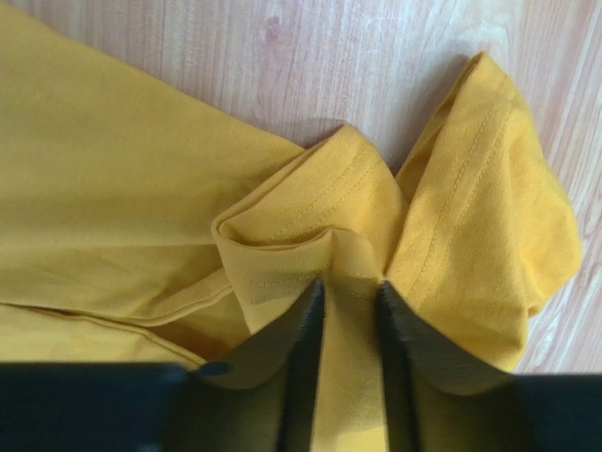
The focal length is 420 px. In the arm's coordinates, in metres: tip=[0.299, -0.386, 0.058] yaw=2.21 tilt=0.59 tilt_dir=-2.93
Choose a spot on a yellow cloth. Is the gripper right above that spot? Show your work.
Yellow cloth: pixel (142, 223)
Where the gripper would land: (350, 289)
Gap right in the picture ≈ -0.072 m
Gap up in the picture ≈ 0.019 m
Picture right, in the arm's axes = (cos(yaw), sin(yaw)) = (cos(2.21), sin(2.21)) = (-0.597, 0.803)
Picture up, in the arm's axes = (-sin(yaw), cos(yaw)) = (-0.803, -0.597)
Move = gap right · picture right + gap up · picture up = -0.072 · (-0.597, 0.803) + 0.019 · (-0.803, -0.597) = (0.028, -0.069) m
Goal = tip + move = (0.299, -0.386) + (0.028, -0.069) = (0.327, -0.455) m
Length of the move = √(0.028² + (-0.069)²) = 0.074 m
Lined up (within 0.02 m)? 0.074 ≥ 0.02, so no
